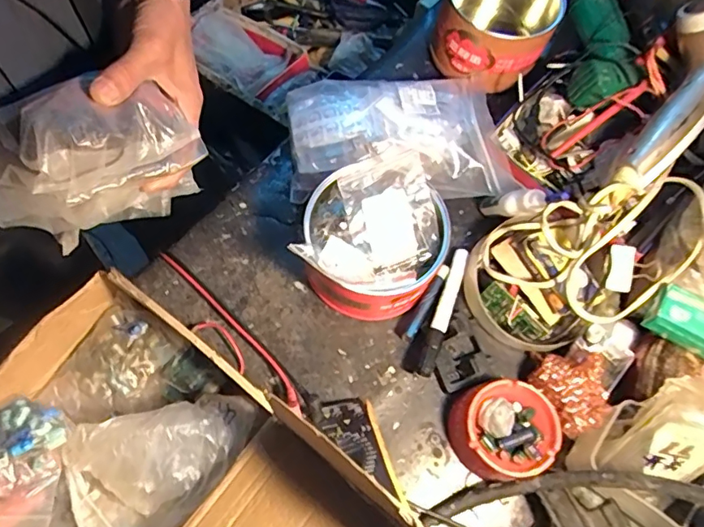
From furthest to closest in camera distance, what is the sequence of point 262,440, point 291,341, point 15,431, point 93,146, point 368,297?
point 291,341, point 368,297, point 262,440, point 93,146, point 15,431

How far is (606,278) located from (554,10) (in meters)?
0.32

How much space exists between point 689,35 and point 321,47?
0.52 m

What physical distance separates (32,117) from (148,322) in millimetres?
202

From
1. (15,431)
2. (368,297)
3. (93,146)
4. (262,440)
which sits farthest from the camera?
(368,297)

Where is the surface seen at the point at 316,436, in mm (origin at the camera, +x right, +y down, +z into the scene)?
(-21, 102, 308)

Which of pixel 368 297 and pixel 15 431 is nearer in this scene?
pixel 15 431

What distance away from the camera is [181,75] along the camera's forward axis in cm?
41.9

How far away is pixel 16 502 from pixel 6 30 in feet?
1.03

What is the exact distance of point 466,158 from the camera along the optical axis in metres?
0.54

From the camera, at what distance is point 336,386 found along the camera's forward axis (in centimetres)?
49.8

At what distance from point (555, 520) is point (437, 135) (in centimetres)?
36.5

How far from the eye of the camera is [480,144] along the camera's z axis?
1.801 ft

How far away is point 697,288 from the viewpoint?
0.47m

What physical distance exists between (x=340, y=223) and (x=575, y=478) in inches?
11.02

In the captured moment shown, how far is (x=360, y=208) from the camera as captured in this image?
45.3 centimetres

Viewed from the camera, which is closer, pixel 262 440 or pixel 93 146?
pixel 93 146

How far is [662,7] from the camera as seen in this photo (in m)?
0.54

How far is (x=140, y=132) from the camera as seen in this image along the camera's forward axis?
363 mm

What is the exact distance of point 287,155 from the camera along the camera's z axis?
597 millimetres

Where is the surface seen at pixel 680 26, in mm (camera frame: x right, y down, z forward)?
(311, -226, 518)

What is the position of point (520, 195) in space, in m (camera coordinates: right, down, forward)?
(0.156, -0.064, 0.502)

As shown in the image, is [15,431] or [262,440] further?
[262,440]
